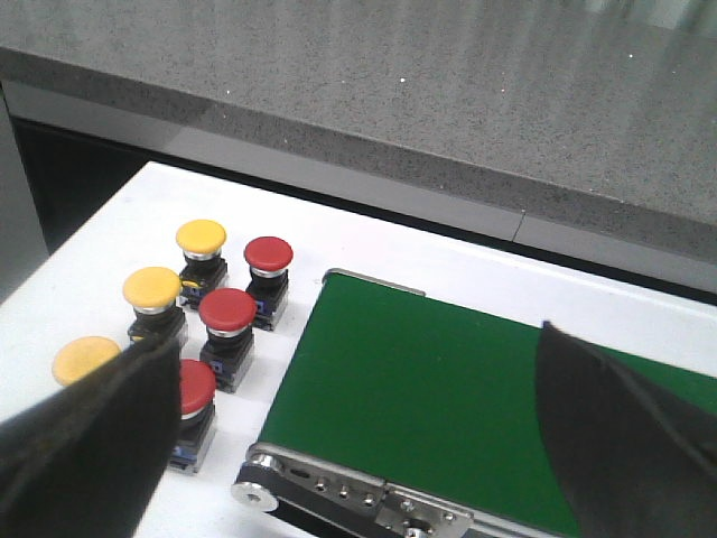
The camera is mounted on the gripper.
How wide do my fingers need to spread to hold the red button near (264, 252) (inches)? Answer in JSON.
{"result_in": 1.4}
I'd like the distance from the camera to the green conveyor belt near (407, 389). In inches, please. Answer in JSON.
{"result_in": 14.0}
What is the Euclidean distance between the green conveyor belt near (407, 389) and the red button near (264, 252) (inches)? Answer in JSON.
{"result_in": 6.0}
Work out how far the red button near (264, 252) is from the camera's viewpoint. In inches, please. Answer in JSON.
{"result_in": 16.8}
